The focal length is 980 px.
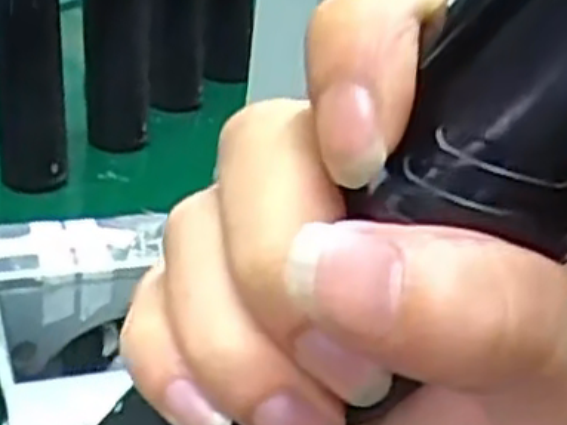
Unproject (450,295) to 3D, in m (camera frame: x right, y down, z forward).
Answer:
(0.022, 0.011, 0.134)

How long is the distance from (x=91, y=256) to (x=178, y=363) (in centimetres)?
21.9

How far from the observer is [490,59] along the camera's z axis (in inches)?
5.58

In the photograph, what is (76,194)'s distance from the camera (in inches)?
31.41

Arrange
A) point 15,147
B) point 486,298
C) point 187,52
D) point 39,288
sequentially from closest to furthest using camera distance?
point 486,298 < point 39,288 < point 15,147 < point 187,52

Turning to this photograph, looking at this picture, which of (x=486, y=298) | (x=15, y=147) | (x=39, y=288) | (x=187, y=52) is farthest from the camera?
(x=187, y=52)

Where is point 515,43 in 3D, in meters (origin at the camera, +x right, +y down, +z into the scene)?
(0.033, -0.024, 0.141)

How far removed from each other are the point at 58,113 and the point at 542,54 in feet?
2.195

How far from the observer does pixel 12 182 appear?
77.5cm

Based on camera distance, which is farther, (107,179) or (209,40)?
(209,40)

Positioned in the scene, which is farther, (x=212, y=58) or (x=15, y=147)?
(x=212, y=58)

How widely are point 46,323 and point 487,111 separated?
0.269m

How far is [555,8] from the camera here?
13.7 cm

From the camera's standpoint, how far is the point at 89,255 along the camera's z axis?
378 millimetres

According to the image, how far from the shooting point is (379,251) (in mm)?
137

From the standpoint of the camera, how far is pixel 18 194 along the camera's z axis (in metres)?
0.779

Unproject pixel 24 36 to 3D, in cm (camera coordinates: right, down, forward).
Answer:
(-19.8, -13.5, 73.0)

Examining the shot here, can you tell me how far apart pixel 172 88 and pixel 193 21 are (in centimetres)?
8.1

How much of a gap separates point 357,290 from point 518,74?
0.040 meters

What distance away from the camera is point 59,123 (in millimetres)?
773

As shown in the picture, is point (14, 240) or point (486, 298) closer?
point (486, 298)

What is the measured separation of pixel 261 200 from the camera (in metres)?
0.153

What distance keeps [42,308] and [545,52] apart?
273 millimetres
